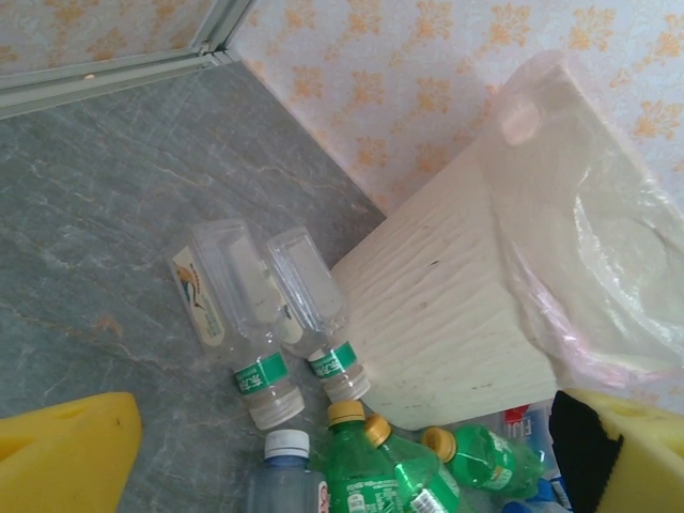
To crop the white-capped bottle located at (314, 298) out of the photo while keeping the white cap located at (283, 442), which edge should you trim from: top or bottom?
Top.
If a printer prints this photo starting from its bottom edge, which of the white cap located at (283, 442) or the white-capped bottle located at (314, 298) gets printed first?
The white cap.
